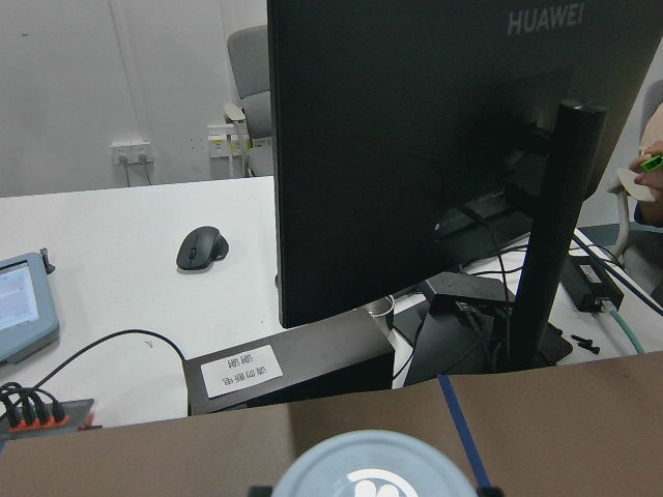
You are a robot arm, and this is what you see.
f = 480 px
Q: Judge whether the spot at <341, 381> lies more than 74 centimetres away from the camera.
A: no
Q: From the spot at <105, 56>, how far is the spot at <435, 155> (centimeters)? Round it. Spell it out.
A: one hundred ninety-seven centimetres
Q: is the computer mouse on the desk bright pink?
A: no, it's dark grey or black
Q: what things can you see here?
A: there's a big black monitor, a mouse, a black box with a white label, some cables, an office chair, wall sockets and part of a person's hand.
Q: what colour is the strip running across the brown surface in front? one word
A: blue
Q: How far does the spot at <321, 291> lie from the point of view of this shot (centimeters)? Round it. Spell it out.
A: forty-seven centimetres
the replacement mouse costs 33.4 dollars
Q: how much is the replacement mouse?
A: the replacement mouse costs 33.4 dollars.
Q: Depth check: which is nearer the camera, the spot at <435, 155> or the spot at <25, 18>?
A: the spot at <435, 155>
